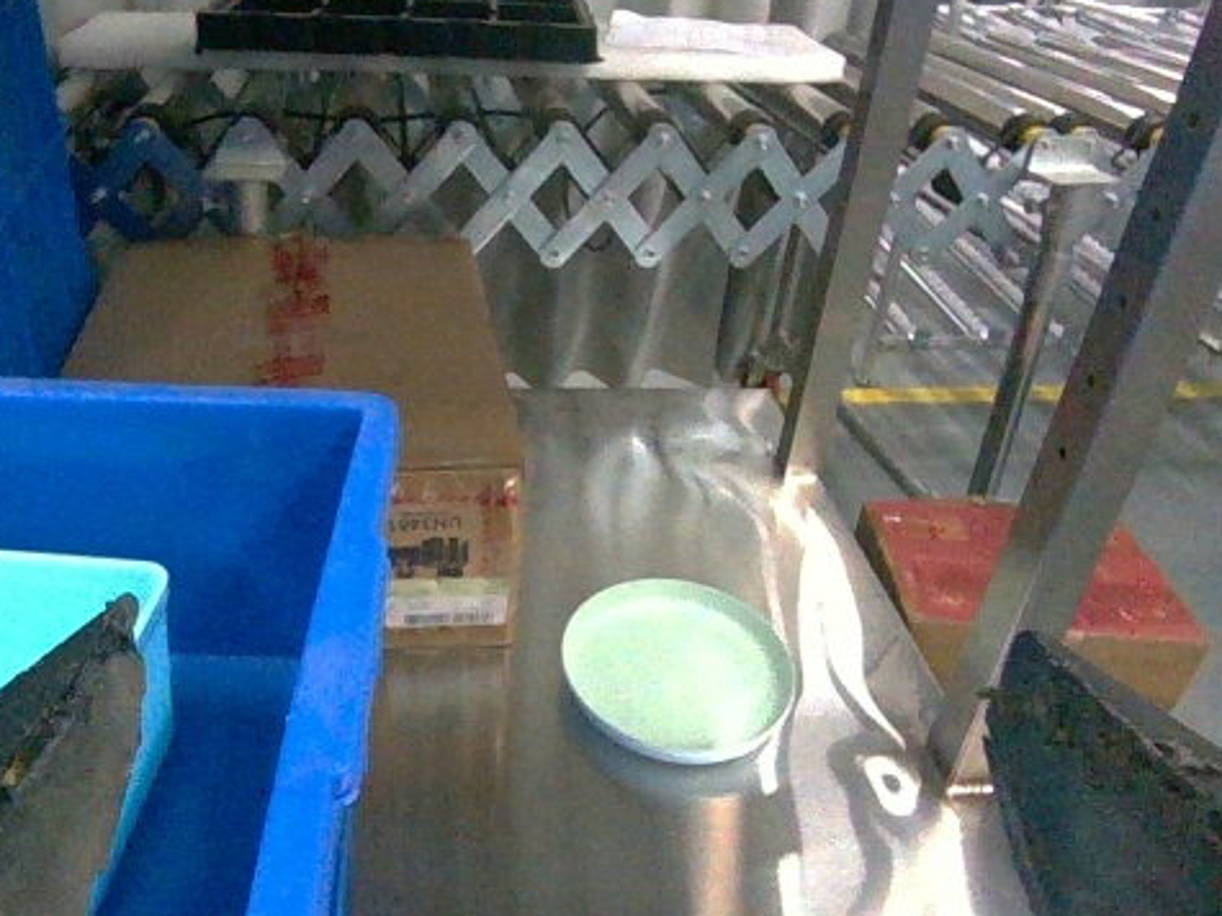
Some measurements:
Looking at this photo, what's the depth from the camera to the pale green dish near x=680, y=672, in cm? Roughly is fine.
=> 84
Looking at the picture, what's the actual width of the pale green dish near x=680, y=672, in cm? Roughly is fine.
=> 18
